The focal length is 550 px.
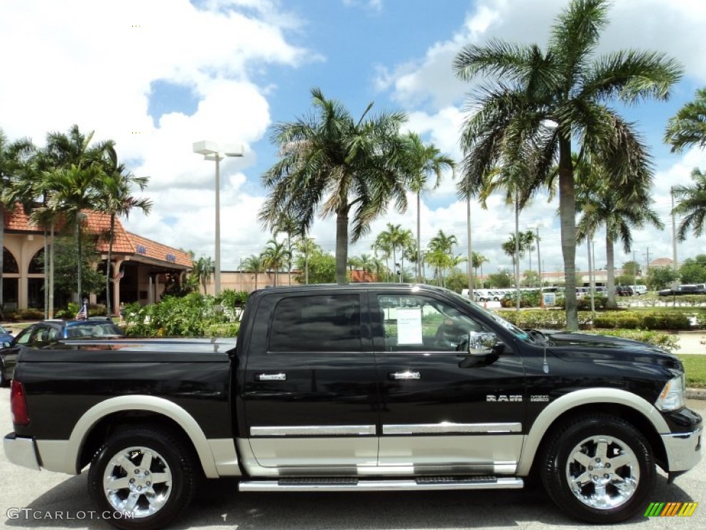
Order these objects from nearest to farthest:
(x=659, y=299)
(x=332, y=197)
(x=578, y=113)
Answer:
1. (x=578, y=113)
2. (x=332, y=197)
3. (x=659, y=299)

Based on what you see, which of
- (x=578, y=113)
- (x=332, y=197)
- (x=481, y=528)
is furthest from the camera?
(x=332, y=197)

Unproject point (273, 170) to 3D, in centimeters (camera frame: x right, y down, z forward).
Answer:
(-260, -308, 1799)

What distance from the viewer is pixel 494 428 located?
165 inches

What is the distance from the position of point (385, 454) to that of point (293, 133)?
14.6m

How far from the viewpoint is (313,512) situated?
14.8 ft

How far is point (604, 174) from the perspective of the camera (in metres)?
15.0

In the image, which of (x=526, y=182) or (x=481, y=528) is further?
(x=526, y=182)

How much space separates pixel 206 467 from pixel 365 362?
1.47 m

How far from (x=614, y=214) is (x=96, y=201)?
30962 mm

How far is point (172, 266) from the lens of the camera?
47520 millimetres

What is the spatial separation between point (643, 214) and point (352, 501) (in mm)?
36169

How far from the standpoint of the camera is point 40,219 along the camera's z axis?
28.2 meters

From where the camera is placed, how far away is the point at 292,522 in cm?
433

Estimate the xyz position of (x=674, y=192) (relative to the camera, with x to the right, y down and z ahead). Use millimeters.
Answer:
(21151, -4792, 36111)

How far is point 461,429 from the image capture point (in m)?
4.18

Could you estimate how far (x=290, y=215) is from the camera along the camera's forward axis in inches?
713

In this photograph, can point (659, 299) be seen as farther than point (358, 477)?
Yes

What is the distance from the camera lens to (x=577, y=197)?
33.6 meters

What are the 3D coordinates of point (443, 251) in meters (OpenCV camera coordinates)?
(11.09, -1.70, 67.29)

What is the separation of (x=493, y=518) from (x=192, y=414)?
250 cm

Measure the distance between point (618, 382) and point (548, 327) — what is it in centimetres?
1711
